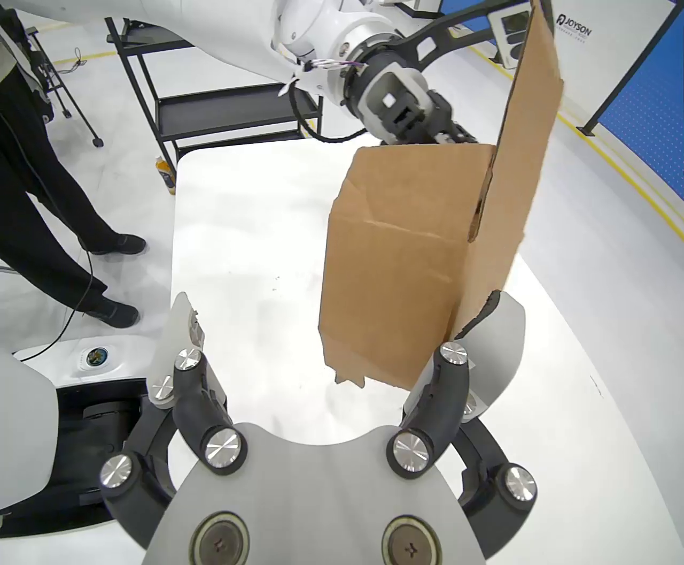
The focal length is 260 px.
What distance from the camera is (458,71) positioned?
89.26 inches

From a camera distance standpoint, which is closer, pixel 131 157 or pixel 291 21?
pixel 291 21

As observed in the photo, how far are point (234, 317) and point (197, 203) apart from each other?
0.799ft

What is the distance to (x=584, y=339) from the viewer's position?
1080mm

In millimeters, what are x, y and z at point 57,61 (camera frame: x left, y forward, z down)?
(2506, 2175, -2074)

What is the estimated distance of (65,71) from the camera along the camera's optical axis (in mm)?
2050

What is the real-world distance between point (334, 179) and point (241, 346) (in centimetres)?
36.4

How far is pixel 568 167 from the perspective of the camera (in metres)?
1.673

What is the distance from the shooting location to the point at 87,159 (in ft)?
4.837

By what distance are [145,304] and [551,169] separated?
253.4 cm

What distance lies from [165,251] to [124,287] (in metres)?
0.217

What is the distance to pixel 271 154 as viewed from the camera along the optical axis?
55.2 cm

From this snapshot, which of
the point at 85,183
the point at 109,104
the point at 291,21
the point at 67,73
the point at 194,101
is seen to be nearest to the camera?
the point at 291,21

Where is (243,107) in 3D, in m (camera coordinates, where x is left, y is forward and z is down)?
(0.372, 1.167, -0.789)

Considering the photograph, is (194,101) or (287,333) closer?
(287,333)

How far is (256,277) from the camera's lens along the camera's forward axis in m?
0.403

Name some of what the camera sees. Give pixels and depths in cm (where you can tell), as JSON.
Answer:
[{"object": "black wheeled rack", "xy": [214, 107], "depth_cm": 117.2}, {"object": "carton", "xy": [395, 278]}]

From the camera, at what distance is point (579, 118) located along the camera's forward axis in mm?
1982
